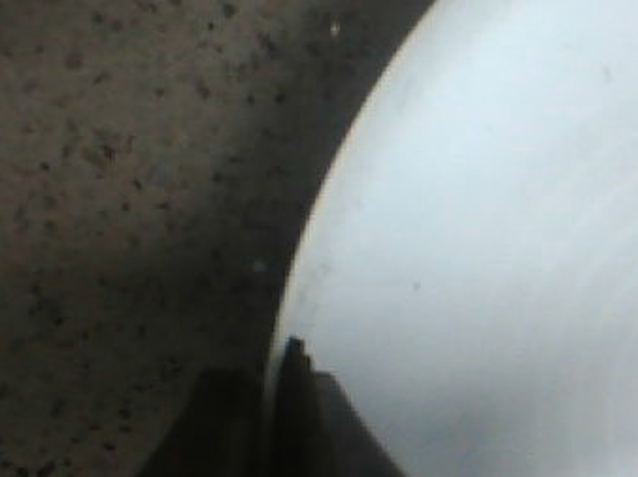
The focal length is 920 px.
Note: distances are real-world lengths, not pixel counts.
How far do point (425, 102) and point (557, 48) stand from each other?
0.03 metres

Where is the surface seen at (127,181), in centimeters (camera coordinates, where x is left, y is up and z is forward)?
(2.9, 0.9, 13.8)

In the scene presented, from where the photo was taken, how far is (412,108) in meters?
0.15

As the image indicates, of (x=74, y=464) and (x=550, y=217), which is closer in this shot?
(x=74, y=464)

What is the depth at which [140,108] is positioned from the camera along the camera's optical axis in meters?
0.14

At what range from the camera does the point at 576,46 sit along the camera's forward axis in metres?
0.16

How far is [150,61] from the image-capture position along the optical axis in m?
0.14

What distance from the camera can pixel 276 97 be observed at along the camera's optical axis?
14.6 cm

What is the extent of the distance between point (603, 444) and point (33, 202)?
104 millimetres

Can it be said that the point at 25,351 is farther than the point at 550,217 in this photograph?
No

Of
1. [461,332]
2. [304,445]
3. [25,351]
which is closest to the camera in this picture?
[304,445]

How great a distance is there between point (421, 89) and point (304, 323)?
41 millimetres

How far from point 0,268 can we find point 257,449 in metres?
0.04

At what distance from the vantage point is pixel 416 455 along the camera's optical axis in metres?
0.15

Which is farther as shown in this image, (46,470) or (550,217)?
(550,217)

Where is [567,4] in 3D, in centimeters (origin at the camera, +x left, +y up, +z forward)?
(-4.1, 3.8, 15.5)

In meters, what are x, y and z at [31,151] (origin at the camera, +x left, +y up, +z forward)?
(0.042, 0.013, 0.132)

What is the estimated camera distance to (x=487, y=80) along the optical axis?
15.1 cm

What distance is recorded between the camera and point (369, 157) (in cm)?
14.4

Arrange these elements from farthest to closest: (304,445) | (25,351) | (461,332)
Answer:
(461,332), (25,351), (304,445)

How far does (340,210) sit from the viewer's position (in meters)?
0.14

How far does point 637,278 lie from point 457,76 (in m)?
0.05

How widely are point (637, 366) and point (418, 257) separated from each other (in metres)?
0.05
